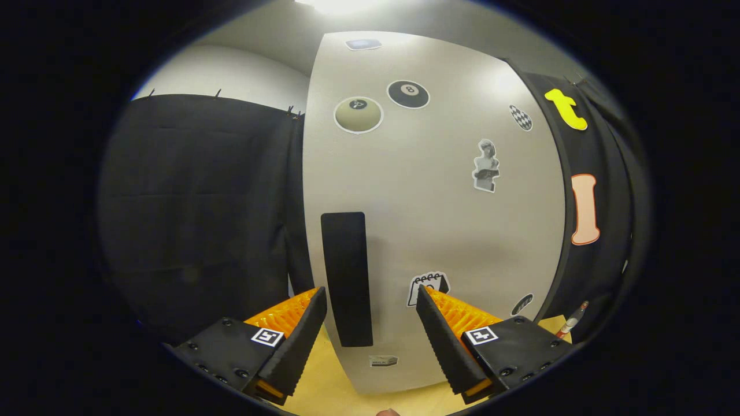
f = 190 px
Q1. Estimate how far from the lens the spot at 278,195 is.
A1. That's 68.4 cm.

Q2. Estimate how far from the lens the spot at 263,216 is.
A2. That's 63.2 cm.

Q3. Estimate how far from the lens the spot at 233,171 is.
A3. That's 54.1 cm.

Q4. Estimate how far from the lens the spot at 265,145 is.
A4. That's 64.5 cm.

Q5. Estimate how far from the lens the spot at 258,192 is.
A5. That's 62.0 cm.

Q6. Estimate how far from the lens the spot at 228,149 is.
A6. That's 51.1 cm.

